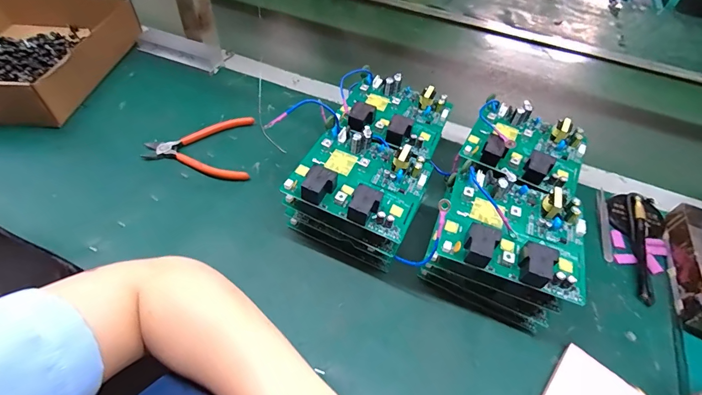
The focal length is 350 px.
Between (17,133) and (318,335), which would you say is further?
(17,133)

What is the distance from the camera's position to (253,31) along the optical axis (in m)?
0.747

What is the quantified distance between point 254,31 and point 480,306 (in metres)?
0.690

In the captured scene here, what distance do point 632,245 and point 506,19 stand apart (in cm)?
69.8

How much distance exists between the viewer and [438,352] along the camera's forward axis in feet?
1.141

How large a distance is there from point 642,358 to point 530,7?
91.6cm

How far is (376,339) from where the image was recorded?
359 millimetres

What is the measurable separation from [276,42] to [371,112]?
17.03 inches

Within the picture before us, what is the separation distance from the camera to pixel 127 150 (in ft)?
1.558

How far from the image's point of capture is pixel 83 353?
0.206 m

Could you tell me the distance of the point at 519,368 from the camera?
0.335 m

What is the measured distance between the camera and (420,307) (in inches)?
14.60

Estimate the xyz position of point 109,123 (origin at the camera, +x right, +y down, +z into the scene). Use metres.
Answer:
(-0.341, -0.105, 0.509)

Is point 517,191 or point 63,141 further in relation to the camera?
point 63,141

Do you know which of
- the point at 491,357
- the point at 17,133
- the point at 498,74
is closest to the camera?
the point at 491,357

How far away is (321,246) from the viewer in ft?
1.326

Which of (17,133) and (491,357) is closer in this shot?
(491,357)

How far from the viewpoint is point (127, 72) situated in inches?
23.33

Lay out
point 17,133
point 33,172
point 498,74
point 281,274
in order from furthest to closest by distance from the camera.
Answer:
point 498,74
point 17,133
point 33,172
point 281,274

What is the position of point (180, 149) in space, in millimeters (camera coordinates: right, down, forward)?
(-232, -66, 488)

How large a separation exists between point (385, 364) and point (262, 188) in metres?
0.253

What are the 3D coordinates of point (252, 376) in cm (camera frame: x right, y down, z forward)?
(-6.0, 10.9, 22.0)

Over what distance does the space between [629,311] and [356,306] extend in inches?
11.51
